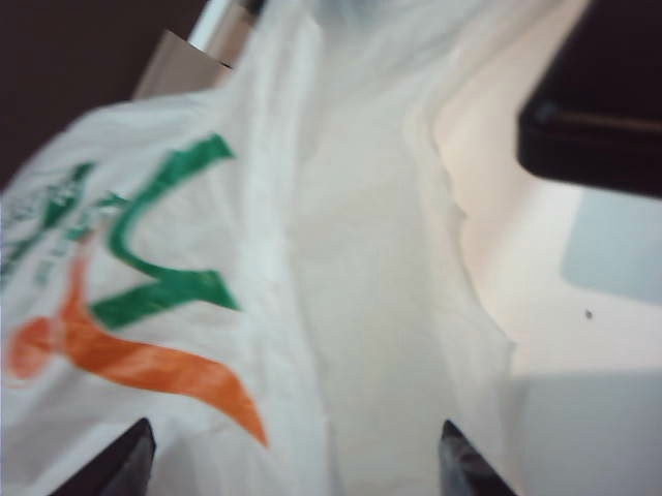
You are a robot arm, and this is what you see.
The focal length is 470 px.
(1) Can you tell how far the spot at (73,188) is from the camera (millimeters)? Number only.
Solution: 203
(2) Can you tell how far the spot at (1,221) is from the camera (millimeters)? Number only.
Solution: 225
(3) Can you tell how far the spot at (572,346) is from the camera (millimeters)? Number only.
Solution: 173
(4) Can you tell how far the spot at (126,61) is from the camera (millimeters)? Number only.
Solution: 428
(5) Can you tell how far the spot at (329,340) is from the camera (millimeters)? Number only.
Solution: 245
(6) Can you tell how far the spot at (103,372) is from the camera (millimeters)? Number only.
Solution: 102
